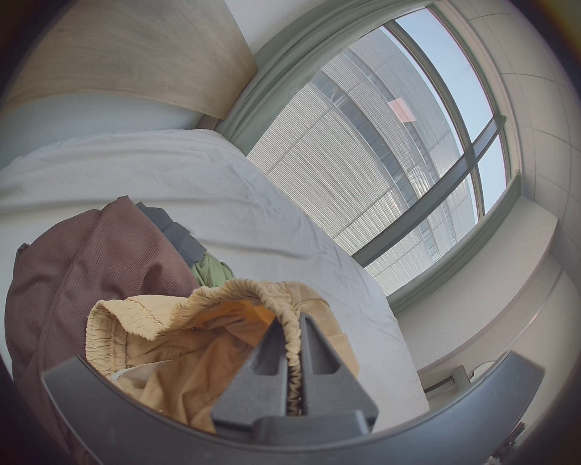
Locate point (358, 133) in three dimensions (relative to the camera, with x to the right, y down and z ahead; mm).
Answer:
(504, -739, 981)

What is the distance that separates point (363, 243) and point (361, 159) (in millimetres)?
789

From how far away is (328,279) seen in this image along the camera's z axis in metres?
0.624

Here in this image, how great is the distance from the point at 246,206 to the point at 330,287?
43.6cm

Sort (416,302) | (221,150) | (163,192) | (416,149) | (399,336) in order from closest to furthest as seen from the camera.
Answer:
(163,192) < (221,150) < (399,336) < (416,149) < (416,302)

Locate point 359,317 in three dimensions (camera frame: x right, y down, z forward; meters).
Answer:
(0.292, 0.359, 0.585)

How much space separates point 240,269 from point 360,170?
3.880ft

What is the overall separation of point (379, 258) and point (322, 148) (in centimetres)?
114.5

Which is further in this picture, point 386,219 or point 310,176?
point 386,219

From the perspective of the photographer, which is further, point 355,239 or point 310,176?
point 355,239

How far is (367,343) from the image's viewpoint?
0.488 m

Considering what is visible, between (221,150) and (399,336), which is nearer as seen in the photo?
(221,150)

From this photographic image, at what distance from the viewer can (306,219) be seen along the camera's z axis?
1.005 metres

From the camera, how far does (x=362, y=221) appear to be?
1339mm

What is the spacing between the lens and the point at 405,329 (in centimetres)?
145.4

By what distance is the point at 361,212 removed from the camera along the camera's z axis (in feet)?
4.262

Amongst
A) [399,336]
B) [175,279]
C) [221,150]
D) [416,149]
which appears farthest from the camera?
[416,149]

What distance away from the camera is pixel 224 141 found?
0.794 metres

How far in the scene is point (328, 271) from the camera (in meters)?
0.679

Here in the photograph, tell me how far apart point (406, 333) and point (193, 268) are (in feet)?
7.461

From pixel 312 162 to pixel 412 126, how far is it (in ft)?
3.002

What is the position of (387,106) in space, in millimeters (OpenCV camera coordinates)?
(736, -960, 865)

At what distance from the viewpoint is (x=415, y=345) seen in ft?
4.082
